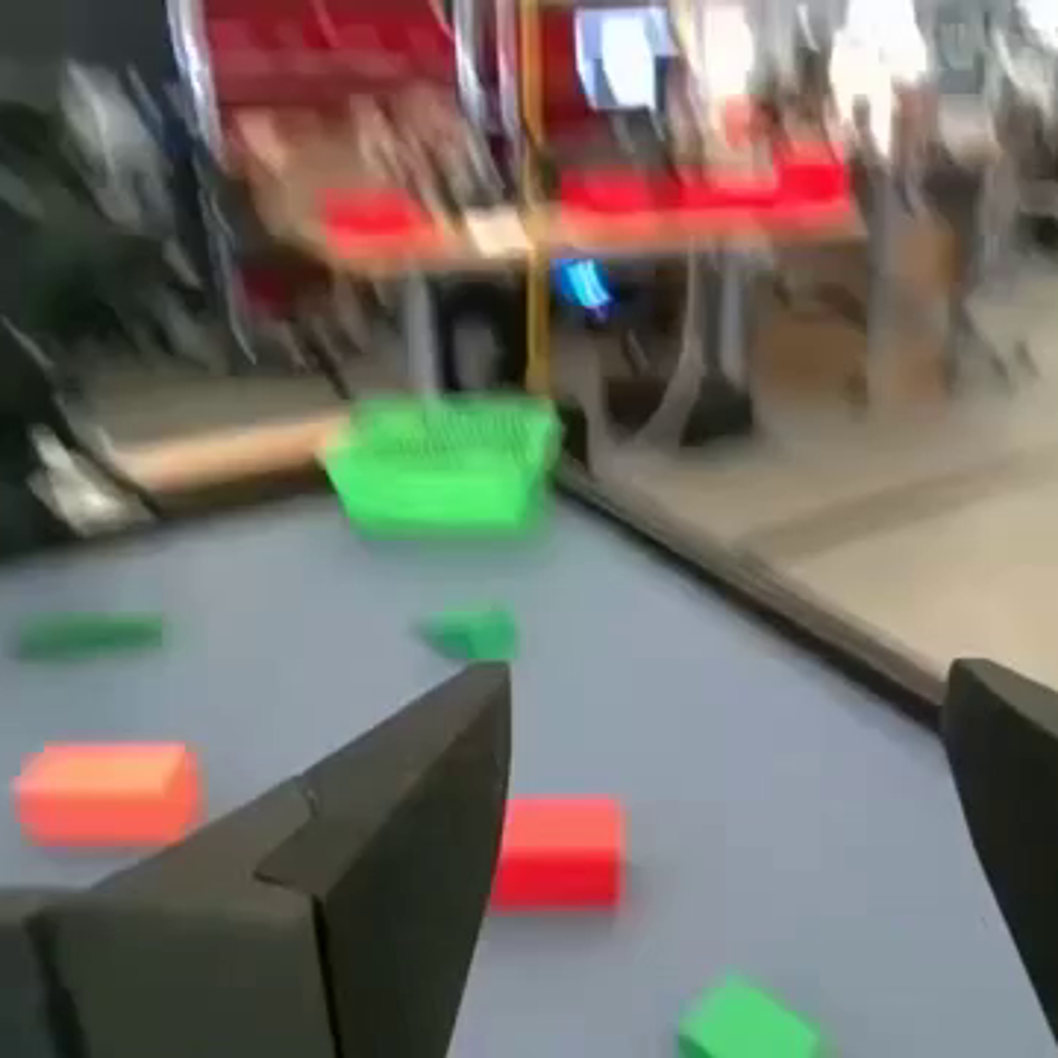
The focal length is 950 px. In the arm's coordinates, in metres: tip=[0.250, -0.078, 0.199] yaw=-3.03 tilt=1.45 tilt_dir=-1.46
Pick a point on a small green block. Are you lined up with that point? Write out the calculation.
Small green block: at (733, 1012)
Spot straight below the gripper: below the image
Error right in the image ~ 0.023 m
Error up in the image ~ 0.106 m
Image right, in the arm's axes = (cos(yaw), sin(yaw)) = (cos(-3.03), sin(-3.03)) = (-0.994, -0.111)
Image up, in the arm's axes = (-sin(yaw), cos(yaw)) = (0.111, -0.994)
Move = error right * image right + error up * image up = 0.023 * (-0.994, -0.111) + 0.106 * (0.111, -0.994) = (-0.011, -0.108) m
New position = tip + move = (0.250, -0.078) + (-0.011, -0.108) = (0.239, -0.186) m
Length of the move = sqrt((-0.011)**2 + (-0.108)**2) = 0.109 m
Lined up (within 0.02 m)? 0.109 >= 0.02, so no
